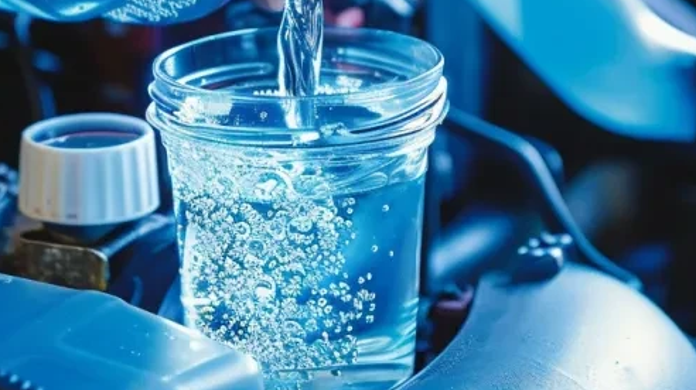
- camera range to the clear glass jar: 30 inches
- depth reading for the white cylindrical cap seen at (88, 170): 32 inches
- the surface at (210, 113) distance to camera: 31 inches
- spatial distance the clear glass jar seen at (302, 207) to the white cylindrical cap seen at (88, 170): 3 inches
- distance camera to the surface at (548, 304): 33 inches
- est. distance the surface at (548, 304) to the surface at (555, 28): 7 inches
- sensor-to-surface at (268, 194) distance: 30 inches
